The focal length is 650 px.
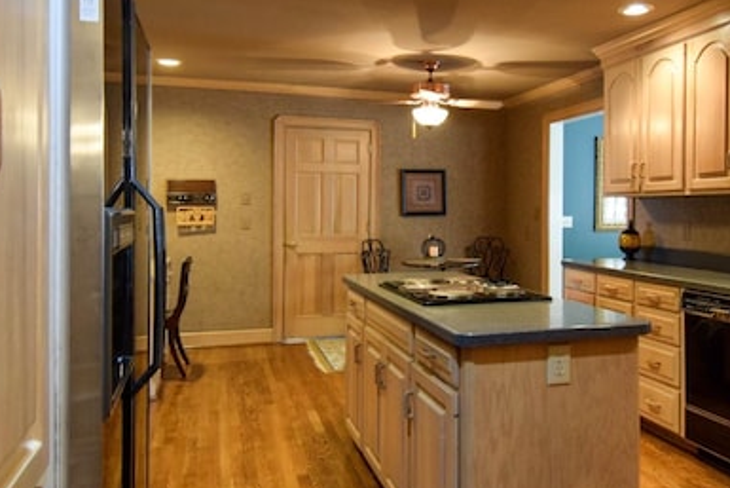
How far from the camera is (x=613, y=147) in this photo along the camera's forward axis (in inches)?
166

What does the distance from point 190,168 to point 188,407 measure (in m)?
2.39

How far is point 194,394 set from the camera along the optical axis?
15.0 ft

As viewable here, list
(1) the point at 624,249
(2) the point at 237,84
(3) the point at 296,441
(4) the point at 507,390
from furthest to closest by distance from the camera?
(2) the point at 237,84, (1) the point at 624,249, (3) the point at 296,441, (4) the point at 507,390

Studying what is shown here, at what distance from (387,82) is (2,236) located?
5.24 metres

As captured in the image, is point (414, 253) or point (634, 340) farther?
point (414, 253)

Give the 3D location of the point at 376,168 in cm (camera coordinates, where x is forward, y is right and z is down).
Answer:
(632, 12, -74)

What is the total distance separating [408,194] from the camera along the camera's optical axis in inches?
254

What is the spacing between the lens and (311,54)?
15.6 feet

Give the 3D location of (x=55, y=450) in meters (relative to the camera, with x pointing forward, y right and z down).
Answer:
(1.10, -0.48, 0.33)

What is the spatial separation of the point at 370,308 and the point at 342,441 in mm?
1022

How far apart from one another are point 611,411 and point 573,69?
11.9 ft

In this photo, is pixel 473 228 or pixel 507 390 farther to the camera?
pixel 473 228

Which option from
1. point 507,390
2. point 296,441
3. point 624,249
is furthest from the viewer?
point 624,249

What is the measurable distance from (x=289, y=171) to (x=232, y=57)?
1.36m

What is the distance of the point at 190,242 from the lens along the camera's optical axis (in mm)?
5955

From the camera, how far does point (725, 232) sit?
3.69 meters

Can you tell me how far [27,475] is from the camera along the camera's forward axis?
94cm

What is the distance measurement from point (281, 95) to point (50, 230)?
5.18 meters

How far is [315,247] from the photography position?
20.3ft

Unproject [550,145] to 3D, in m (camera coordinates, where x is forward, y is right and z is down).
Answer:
(5.70, 1.67, -0.89)

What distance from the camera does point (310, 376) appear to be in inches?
195

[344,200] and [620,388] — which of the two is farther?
[344,200]
